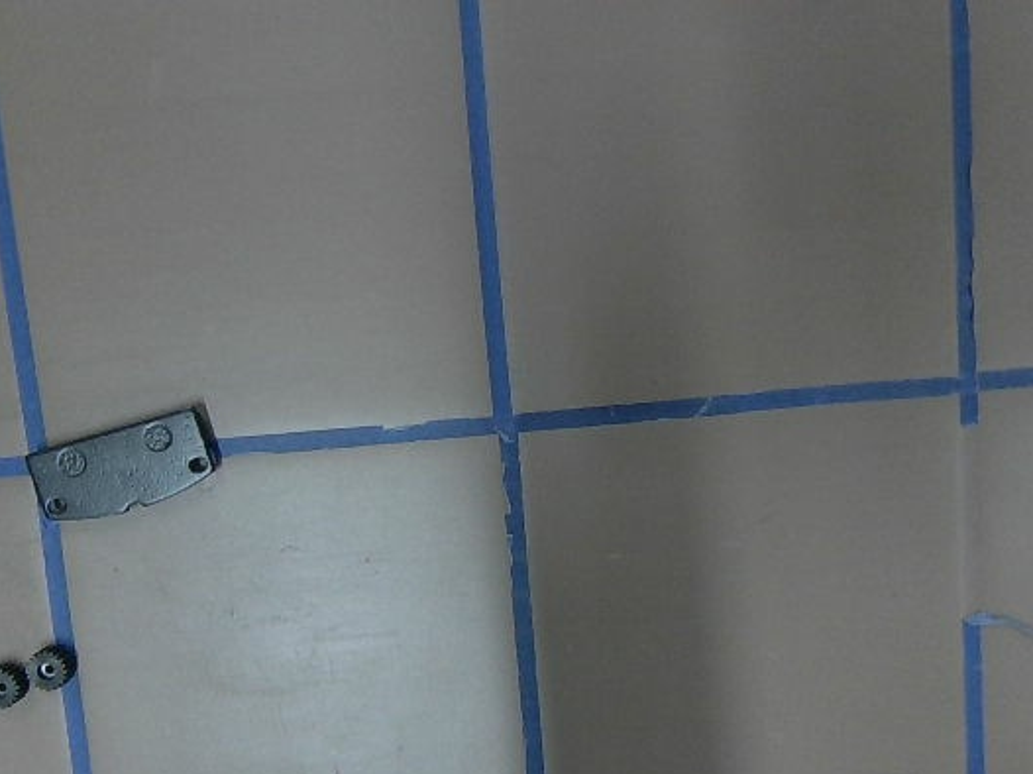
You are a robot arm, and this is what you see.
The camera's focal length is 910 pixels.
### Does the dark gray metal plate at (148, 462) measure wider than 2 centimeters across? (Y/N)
Y

